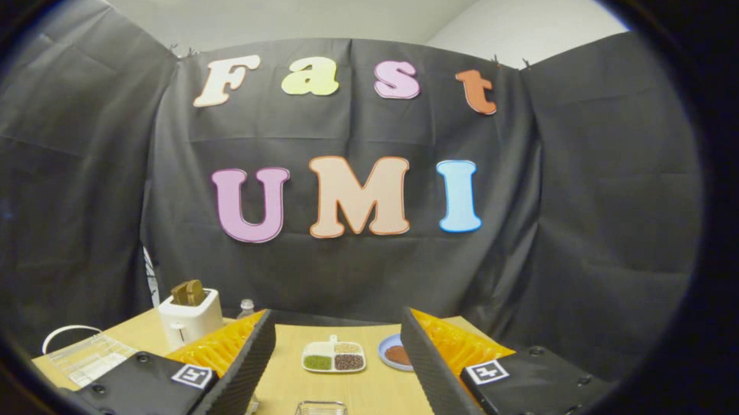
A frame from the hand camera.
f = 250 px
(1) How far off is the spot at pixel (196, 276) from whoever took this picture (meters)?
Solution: 0.781
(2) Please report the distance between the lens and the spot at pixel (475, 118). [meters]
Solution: 0.960
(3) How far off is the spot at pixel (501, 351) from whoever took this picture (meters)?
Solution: 0.082
